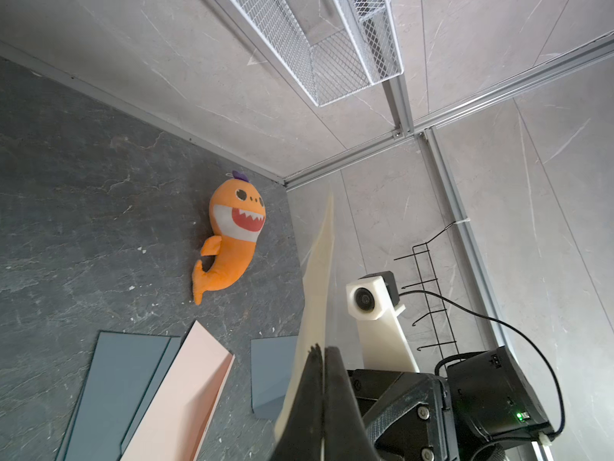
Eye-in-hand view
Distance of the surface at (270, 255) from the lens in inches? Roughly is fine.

27 inches

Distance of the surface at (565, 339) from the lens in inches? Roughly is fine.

22 inches

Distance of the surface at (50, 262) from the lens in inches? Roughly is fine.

12 inches

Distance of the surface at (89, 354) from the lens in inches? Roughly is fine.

13 inches

